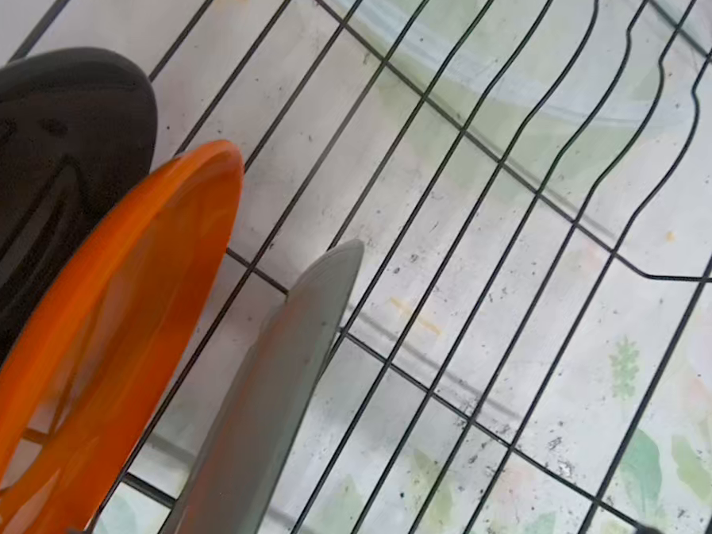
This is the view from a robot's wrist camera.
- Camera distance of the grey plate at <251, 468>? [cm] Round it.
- about 12 cm
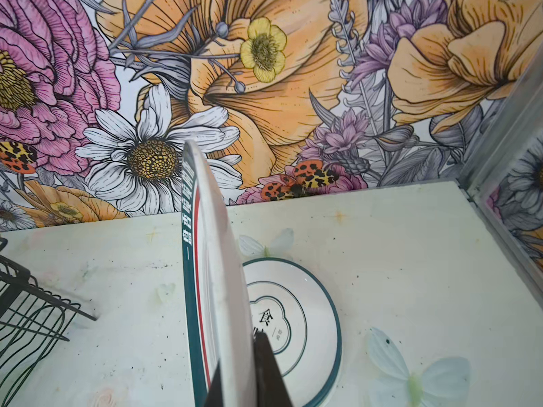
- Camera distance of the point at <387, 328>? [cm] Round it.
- about 31 cm
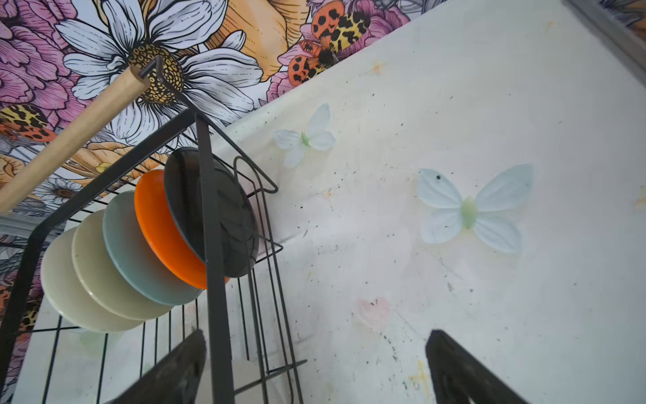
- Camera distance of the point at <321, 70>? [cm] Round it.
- about 40 cm
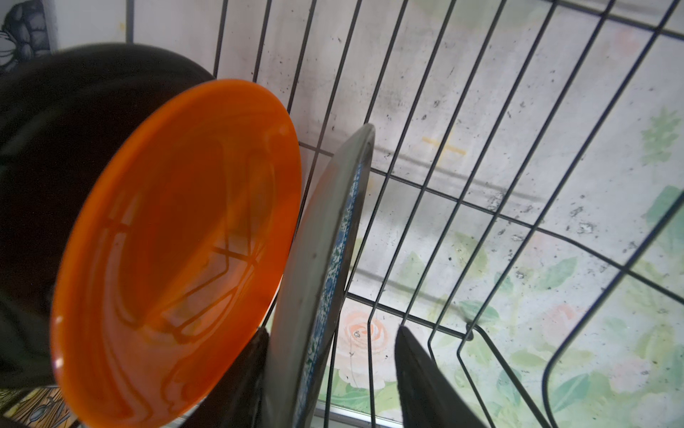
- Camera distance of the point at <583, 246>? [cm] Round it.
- about 18 cm
